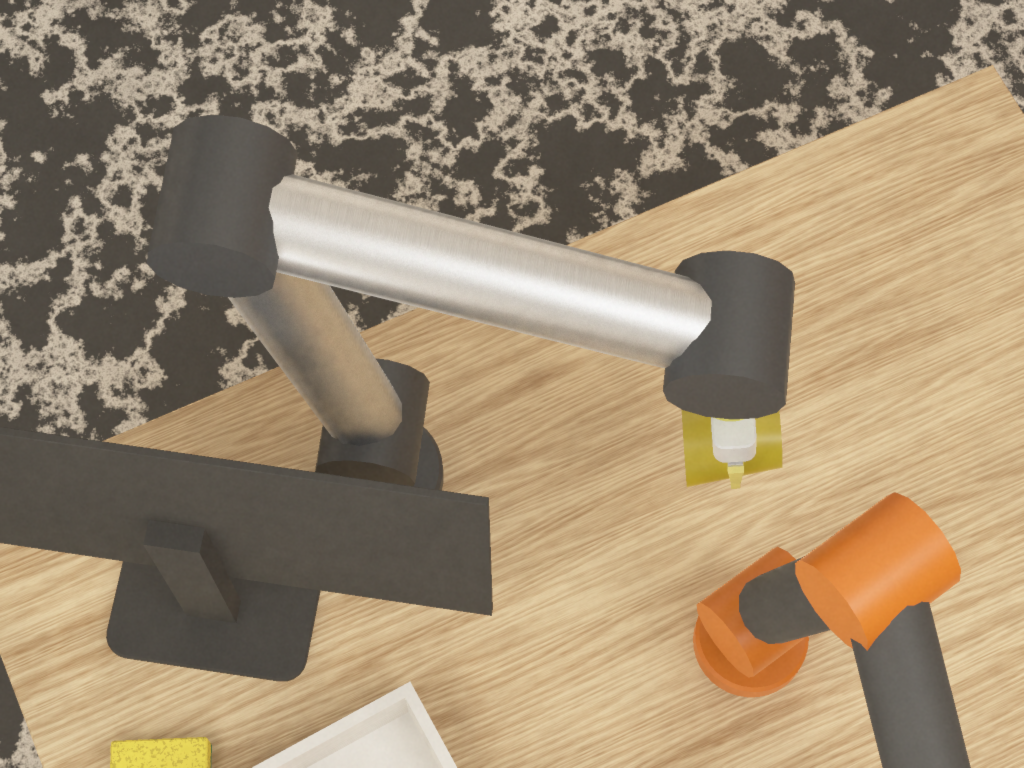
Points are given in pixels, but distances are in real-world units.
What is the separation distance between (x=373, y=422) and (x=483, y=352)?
0.335 metres

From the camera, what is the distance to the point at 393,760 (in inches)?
82.33

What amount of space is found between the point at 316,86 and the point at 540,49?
0.361 m

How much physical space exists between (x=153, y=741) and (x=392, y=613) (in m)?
0.288

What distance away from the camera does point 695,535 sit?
218.4cm

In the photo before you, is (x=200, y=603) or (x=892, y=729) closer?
(x=892, y=729)

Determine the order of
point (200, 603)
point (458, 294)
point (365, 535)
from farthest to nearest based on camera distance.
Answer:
point (200, 603), point (365, 535), point (458, 294)

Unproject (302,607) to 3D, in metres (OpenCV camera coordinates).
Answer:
(-0.228, 0.243, 2.144)

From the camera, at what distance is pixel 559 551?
2.177 m

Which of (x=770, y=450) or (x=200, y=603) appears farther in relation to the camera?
(x=200, y=603)

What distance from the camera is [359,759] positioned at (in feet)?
6.862

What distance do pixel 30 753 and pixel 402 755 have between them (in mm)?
859

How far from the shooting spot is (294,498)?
1.764 m

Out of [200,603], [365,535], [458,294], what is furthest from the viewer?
[200,603]

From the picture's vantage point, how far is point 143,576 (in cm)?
215.7

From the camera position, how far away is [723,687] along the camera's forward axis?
2.108m

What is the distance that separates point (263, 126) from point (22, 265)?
1.534 m

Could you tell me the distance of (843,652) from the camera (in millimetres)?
2136

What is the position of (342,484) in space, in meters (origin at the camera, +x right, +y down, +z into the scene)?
(-0.146, 0.087, 1.705)

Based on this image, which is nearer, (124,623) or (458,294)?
(458,294)

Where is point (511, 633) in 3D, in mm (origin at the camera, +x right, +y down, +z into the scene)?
(-1, 271, 2144)

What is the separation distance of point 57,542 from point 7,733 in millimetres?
816

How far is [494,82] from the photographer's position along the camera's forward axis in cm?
312.3
